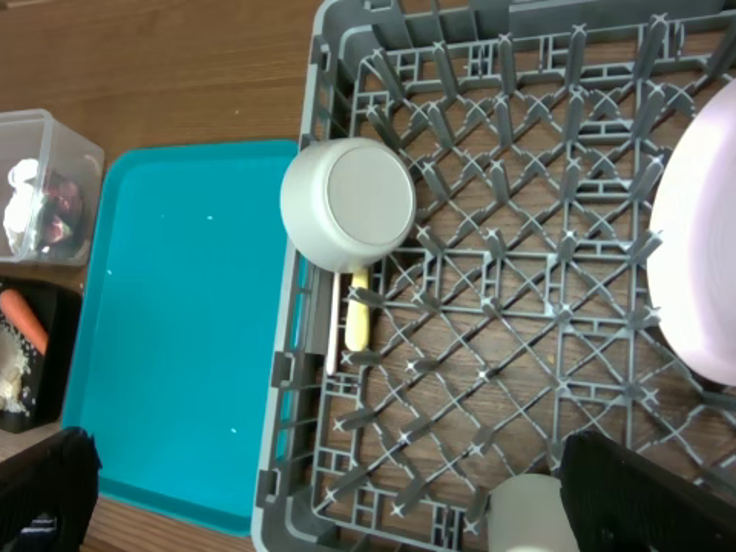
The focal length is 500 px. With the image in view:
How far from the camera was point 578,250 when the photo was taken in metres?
0.43

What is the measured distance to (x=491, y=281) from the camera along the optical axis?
17.53 inches

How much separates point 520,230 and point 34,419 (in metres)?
0.59

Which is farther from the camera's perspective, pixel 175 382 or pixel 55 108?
pixel 55 108

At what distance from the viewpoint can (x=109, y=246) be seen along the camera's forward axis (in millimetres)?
606

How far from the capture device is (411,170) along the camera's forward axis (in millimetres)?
485

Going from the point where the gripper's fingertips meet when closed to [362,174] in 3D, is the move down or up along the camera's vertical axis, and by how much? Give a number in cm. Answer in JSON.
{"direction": "up", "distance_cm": 11.6}

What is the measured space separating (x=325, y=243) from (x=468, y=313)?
0.15 metres

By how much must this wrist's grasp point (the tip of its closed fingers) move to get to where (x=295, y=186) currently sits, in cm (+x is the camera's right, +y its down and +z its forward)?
(-5.1, -10.7, 30.5)

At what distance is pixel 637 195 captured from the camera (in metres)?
0.42

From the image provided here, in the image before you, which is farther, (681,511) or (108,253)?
(108,253)

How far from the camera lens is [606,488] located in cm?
8.4

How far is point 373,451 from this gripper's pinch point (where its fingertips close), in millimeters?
376

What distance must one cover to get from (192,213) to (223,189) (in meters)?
0.05

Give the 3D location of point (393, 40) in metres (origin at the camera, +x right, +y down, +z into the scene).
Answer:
(0.024, -0.230, 0.487)

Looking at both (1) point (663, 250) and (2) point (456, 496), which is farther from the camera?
(2) point (456, 496)

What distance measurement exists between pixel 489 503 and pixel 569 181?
266 millimetres

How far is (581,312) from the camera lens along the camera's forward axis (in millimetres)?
420

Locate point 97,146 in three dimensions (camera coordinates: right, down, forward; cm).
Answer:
(-35.1, -16.9, 61.7)

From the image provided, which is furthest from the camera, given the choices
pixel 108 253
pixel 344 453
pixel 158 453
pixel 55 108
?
pixel 55 108

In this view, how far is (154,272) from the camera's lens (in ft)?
1.89

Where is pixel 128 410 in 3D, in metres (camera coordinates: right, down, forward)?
(-0.276, 0.154, 0.551)

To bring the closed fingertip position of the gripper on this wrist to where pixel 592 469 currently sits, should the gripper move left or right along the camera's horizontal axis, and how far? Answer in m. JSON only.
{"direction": "right", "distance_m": 0.046}

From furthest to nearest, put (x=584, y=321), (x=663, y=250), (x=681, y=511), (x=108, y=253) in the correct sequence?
1. (x=108, y=253)
2. (x=584, y=321)
3. (x=663, y=250)
4. (x=681, y=511)

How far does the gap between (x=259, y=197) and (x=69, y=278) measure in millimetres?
289

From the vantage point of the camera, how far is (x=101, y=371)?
22.58 inches

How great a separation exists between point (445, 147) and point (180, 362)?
0.36 m
